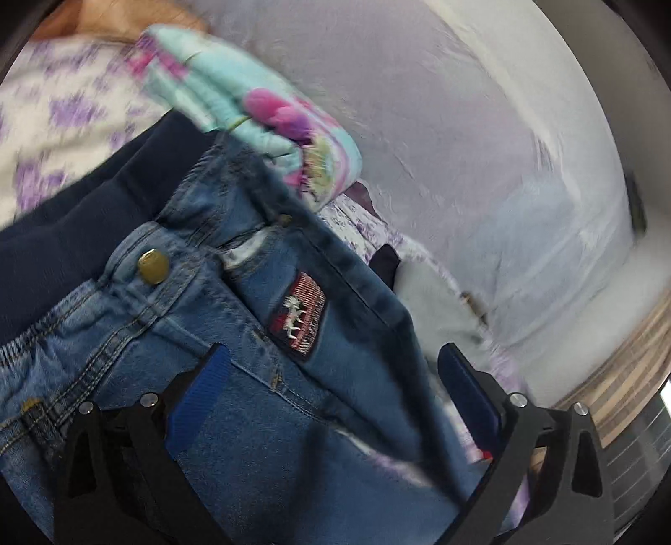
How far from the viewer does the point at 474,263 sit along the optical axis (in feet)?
2.166

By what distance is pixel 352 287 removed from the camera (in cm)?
18.6

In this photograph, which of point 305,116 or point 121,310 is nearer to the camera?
point 121,310

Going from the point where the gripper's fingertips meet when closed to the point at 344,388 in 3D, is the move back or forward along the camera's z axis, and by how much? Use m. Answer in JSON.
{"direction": "forward", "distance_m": 0.038}

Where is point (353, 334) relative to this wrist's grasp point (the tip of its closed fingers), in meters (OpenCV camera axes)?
(0.016, 0.009, 0.058)

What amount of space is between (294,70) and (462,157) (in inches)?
19.81

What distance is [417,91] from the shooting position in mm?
512

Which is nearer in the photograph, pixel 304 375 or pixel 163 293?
pixel 163 293

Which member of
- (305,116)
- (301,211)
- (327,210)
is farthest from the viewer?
(327,210)

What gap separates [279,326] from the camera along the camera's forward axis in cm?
15.1

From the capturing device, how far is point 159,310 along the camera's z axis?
0.101m

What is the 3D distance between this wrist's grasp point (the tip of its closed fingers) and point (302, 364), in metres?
0.037

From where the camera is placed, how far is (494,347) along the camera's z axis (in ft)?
2.447

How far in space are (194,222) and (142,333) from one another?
73 mm

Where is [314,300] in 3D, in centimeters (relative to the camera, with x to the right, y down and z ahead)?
(-1.2, 1.7, 17.7)

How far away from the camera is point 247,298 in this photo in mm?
148

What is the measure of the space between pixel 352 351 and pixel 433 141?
2.013 ft

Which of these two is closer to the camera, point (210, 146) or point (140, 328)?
point (140, 328)

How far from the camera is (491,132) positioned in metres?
0.534

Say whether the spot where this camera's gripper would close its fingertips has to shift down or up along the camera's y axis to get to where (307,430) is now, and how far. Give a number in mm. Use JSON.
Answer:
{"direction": "down", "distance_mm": 61}

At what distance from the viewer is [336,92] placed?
1.762 feet

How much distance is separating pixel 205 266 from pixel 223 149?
0.082 metres

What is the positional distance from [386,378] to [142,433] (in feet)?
0.576

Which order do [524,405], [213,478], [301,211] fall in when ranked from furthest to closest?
1. [301,211]
2. [213,478]
3. [524,405]

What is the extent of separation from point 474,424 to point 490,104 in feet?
2.568

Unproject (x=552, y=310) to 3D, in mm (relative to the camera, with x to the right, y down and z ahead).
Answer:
(833, 131, 709)

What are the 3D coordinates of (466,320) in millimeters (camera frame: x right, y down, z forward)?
(243, 81, 422)
